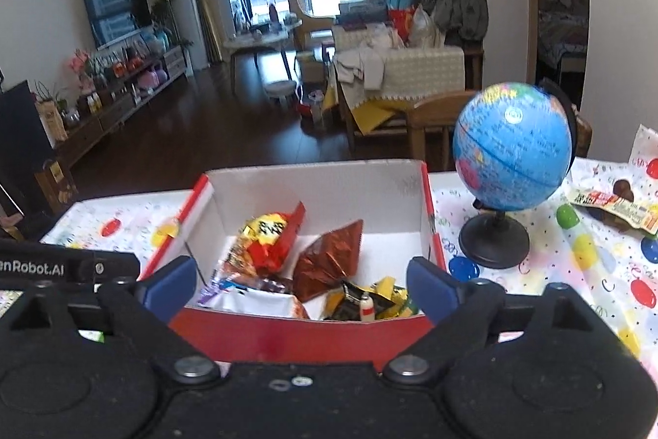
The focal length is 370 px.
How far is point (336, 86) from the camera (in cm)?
202.4
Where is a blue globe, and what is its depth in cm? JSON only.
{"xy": [513, 139], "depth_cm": 29.7}
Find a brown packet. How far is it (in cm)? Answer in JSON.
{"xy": [330, 261], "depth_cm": 36.7}
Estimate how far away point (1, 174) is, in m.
1.783
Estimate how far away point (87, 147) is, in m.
2.489
